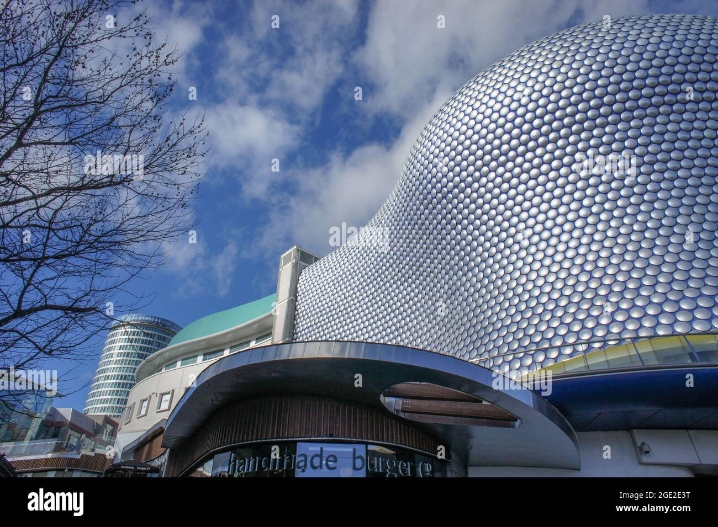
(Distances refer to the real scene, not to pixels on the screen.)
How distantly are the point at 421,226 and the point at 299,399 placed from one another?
15440 millimetres

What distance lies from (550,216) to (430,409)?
1101 cm

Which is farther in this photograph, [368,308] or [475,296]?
[368,308]

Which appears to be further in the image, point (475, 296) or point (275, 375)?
point (475, 296)

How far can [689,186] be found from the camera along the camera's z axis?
16.0 metres

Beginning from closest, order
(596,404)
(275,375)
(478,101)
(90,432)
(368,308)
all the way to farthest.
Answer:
(275,375) → (596,404) → (478,101) → (368,308) → (90,432)

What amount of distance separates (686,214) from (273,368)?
1525 centimetres

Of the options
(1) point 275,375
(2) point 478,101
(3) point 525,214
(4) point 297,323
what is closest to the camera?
(1) point 275,375

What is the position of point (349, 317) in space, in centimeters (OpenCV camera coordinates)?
(-61, 340, 2806)

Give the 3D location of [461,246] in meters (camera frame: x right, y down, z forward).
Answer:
(4.75, -0.77, 20.69)

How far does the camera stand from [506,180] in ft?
65.4

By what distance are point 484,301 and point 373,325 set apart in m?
8.87

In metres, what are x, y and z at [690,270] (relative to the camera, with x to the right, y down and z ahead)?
(10.75, 0.23, 14.48)

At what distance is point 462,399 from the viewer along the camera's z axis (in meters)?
10.7

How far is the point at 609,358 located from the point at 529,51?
16.4m

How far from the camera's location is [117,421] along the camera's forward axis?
192ft

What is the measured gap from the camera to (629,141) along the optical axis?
57.2ft

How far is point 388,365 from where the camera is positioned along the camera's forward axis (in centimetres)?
821

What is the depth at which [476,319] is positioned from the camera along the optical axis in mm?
18297

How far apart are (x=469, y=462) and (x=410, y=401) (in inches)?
181

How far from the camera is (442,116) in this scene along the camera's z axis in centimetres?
2406

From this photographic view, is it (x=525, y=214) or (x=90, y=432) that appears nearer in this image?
(x=525, y=214)

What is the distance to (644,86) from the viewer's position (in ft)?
59.4
